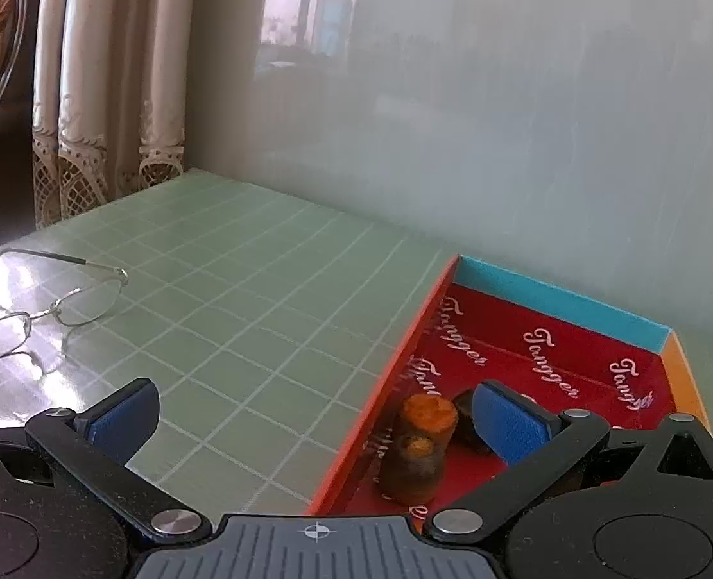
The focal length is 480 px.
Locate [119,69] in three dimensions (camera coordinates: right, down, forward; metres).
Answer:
(-0.295, -0.277, 0.506)

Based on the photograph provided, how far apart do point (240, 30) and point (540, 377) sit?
51.4 centimetres

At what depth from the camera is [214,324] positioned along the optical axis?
300 mm

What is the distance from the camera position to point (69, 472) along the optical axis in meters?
0.07

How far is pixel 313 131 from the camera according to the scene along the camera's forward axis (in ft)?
1.77

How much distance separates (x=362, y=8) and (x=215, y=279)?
1.116 ft

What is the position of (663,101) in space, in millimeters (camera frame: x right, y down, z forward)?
(306, -178, 375)

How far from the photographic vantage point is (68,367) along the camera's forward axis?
9.15 inches

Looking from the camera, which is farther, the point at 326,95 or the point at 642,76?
the point at 326,95

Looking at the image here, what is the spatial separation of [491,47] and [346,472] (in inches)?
16.86

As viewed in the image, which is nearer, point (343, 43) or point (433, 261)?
point (433, 261)

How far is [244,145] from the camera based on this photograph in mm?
583

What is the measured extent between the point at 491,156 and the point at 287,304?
0.28 metres

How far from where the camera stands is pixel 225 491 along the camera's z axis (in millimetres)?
193

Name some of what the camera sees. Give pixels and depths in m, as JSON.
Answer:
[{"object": "red-lined box", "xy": [562, 296], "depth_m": 0.303}]

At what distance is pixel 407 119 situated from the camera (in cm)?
49.1

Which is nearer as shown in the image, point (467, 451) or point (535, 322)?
point (467, 451)

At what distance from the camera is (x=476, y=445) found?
0.24 m
